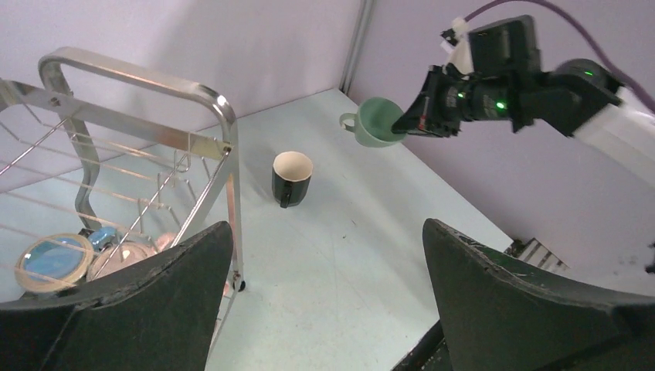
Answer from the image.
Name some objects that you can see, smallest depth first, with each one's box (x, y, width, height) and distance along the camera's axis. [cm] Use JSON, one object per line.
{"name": "blue round lid", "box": [23, 237, 61, 45], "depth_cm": 43.0}
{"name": "metal dish rack", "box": [0, 47, 245, 300], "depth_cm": 44.2}
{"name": "black mug", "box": [272, 151, 41, 57], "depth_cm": 71.7}

